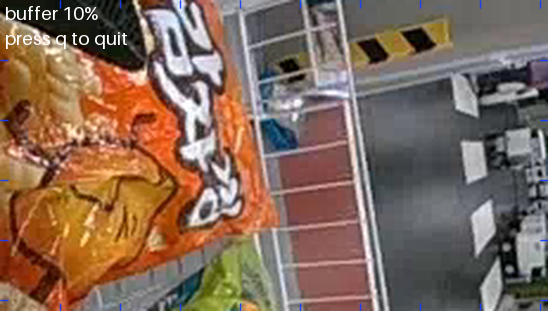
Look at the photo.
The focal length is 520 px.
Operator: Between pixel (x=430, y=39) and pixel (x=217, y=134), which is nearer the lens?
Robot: pixel (x=217, y=134)
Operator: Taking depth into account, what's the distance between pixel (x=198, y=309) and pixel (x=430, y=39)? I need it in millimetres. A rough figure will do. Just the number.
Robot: 1900
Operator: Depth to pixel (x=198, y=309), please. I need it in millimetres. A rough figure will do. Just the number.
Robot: 271
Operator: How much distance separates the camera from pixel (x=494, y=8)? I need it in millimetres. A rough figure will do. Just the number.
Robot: 1824
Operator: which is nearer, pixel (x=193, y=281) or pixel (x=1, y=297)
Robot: pixel (x=1, y=297)
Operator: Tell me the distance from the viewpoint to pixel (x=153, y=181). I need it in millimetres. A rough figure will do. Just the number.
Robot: 232
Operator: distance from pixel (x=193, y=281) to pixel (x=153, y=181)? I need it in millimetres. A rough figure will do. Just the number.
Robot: 100
